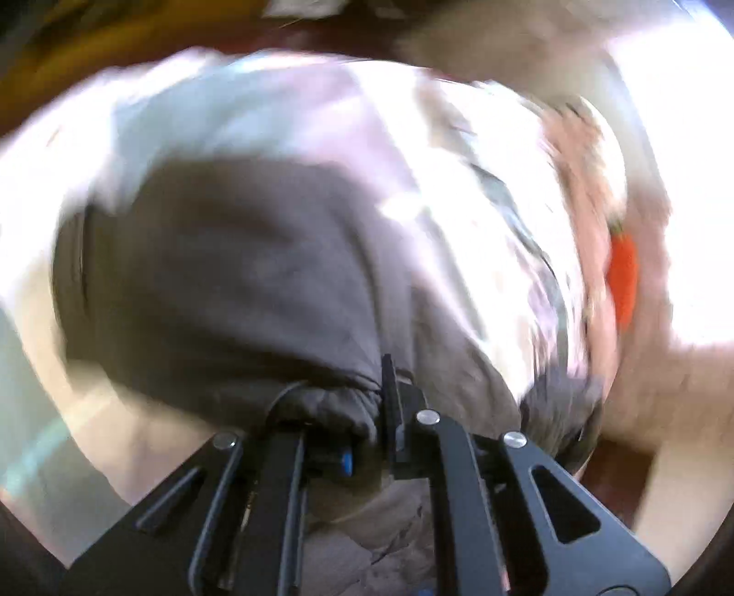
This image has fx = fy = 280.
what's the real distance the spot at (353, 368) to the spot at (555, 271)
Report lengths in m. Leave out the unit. 0.633
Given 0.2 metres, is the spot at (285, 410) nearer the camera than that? Yes.
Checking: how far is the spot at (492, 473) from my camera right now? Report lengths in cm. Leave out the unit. 6.2
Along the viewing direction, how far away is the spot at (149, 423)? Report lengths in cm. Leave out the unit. 12.9
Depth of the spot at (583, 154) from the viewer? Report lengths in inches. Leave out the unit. 24.2
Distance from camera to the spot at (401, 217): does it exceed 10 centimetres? Yes.
